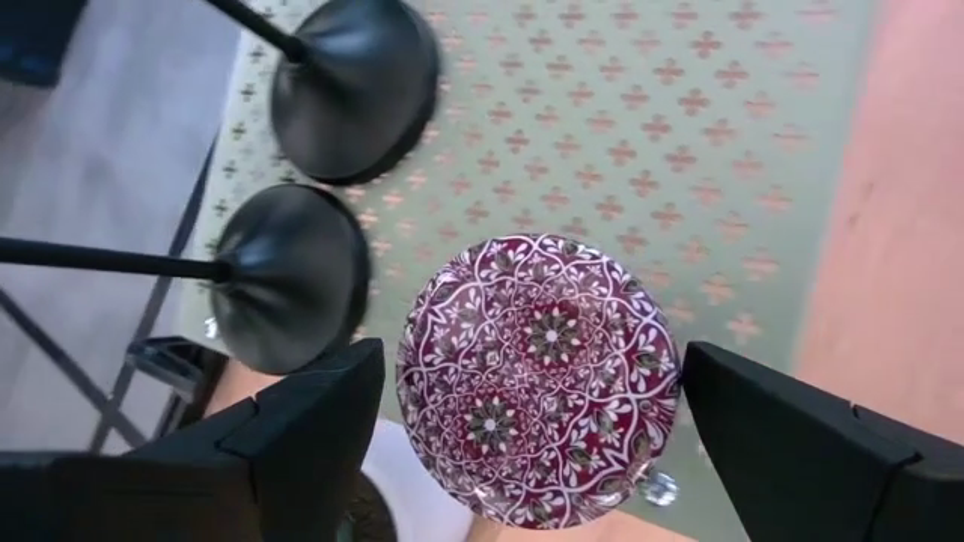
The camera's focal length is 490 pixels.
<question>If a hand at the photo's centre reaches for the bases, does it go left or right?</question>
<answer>left</answer>
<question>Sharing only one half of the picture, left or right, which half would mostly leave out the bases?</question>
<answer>right</answer>
